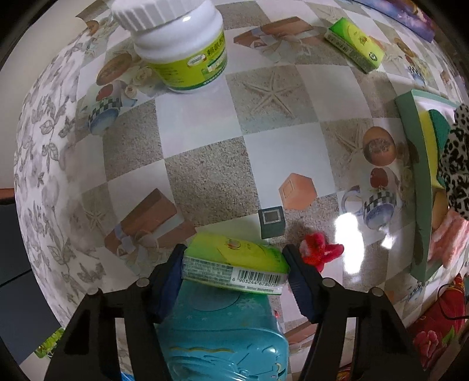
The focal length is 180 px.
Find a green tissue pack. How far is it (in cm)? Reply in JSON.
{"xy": [234, 265], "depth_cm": 9.7}
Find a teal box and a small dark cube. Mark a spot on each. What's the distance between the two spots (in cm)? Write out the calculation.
Teal box: pixel (226, 337), depth ≈ 6.5 cm
Small dark cube: pixel (270, 221), depth ≈ 14.1 cm
Difference in the image plane ≈ 5.7 cm
Depth difference = 14.1 − 6.5 = 7.6 cm
Distance = √(difference in the image plane² + depth difference²) = √(5.7² + 7.6²) = 9.5 cm
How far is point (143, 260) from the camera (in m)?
0.151
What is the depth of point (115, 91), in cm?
13.3
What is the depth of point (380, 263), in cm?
14.1
